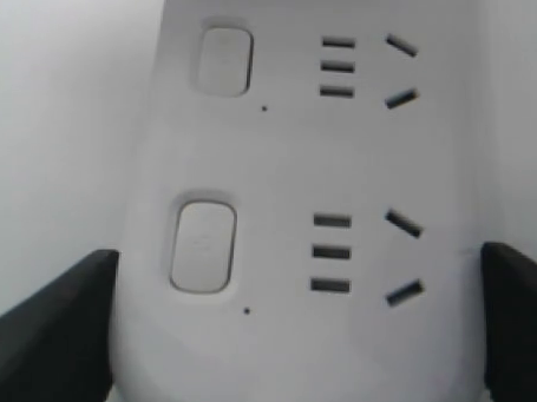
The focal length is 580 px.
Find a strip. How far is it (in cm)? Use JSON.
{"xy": [295, 349], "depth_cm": 9.9}
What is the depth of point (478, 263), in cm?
11.3
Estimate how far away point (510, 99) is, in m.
0.167
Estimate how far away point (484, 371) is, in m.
0.109
